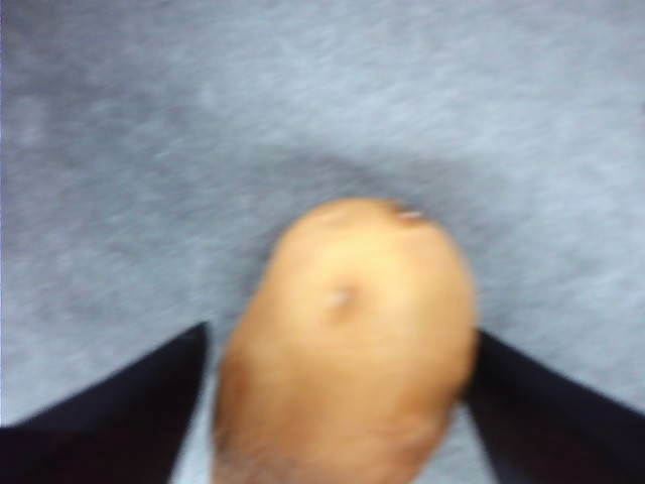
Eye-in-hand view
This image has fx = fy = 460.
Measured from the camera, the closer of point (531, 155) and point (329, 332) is point (329, 332).
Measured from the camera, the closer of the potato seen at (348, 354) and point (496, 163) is the potato seen at (348, 354).
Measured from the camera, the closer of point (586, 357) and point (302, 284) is point (302, 284).
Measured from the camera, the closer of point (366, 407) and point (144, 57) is point (366, 407).
